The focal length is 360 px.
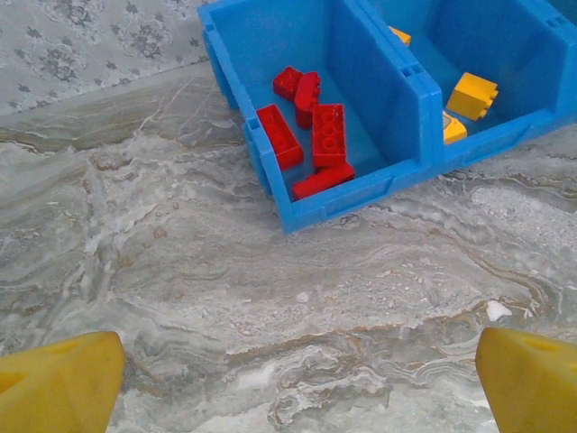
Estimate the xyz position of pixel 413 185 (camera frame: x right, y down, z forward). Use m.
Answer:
(0.132, -0.035, 0.387)

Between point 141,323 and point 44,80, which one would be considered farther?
point 44,80

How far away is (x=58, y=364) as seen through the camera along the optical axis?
71mm

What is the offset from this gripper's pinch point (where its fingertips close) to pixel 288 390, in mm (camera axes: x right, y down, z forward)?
(-6, 114, 211)

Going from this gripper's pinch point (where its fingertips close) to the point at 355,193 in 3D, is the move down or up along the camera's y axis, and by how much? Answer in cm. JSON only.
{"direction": "up", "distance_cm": 5.7}

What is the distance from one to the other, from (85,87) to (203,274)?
0.339m

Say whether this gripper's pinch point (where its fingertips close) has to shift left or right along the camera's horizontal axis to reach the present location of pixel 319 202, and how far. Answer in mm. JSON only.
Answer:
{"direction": "right", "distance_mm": 23}

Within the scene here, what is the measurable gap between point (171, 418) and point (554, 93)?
46.5 centimetres

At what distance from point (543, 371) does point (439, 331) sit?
0.897 ft

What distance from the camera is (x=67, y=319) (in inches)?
13.41

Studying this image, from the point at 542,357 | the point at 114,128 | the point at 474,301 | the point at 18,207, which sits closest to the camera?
the point at 542,357

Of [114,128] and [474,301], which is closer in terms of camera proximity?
[474,301]

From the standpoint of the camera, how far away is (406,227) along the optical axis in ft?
1.197

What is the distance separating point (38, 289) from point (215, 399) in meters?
0.217

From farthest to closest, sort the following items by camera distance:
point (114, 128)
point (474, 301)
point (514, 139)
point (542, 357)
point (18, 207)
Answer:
1. point (114, 128)
2. point (18, 207)
3. point (514, 139)
4. point (474, 301)
5. point (542, 357)

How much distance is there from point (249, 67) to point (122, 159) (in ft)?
0.620

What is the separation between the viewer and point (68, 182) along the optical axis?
0.412 metres

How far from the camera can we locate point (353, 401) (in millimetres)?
298

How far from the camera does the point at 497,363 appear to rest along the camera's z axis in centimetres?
8.4

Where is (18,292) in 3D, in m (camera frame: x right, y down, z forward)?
(-0.279, 0.077, 0.355)

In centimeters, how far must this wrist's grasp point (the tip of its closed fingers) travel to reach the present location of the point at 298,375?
24.0

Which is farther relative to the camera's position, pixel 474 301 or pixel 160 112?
pixel 160 112

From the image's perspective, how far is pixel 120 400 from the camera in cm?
30.7

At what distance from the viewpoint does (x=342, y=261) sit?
13.90 inches

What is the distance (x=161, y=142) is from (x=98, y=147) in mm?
80

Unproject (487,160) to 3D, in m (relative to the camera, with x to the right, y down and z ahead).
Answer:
(0.219, -0.064, 0.396)

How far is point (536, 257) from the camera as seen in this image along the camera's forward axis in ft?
1.129
